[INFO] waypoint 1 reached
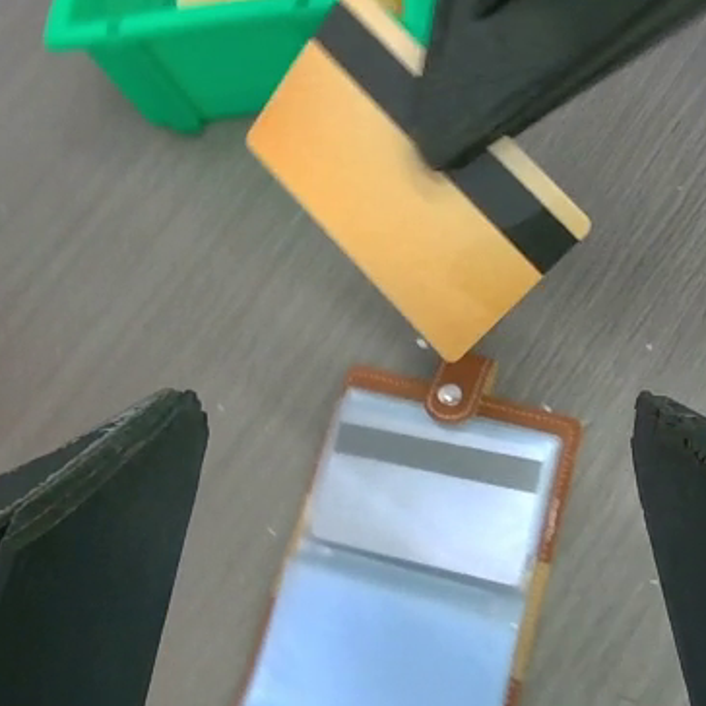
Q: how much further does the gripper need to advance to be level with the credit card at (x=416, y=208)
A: Roughly 6.2 cm ahead of the tips.
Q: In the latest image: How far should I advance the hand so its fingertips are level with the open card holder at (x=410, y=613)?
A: 1.7 cm from the fingertips.
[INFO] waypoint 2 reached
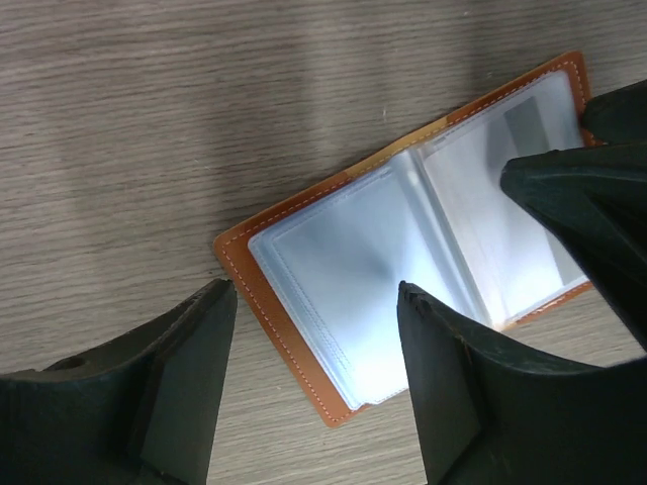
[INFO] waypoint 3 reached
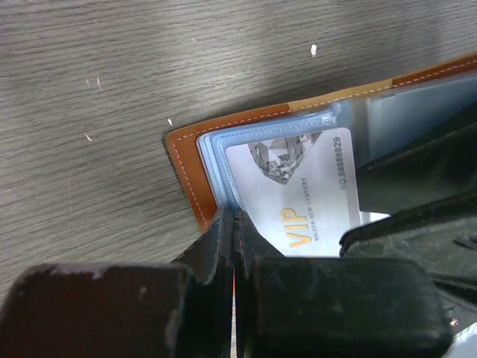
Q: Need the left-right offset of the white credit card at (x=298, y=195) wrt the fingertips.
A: 3.1 cm to the right, more or less.
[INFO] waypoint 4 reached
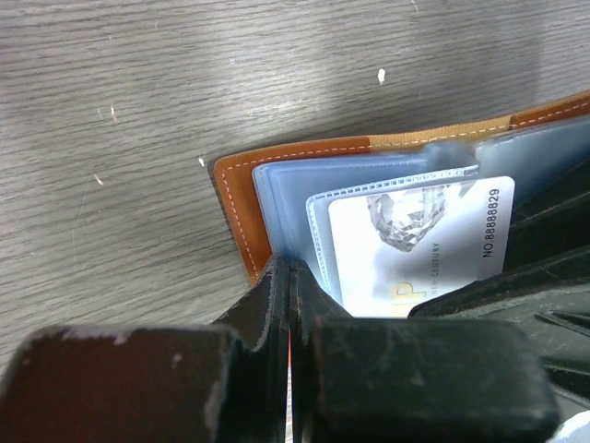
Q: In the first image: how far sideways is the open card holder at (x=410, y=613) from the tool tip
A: Just about 0.6 cm to the left.
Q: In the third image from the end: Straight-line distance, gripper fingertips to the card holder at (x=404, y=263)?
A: 3.9 cm in a straight line.
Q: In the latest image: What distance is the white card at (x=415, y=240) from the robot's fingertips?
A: About 5.4 cm from the white card at (x=415, y=240).
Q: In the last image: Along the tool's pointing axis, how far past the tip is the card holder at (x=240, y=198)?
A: Something like 1.3 cm.
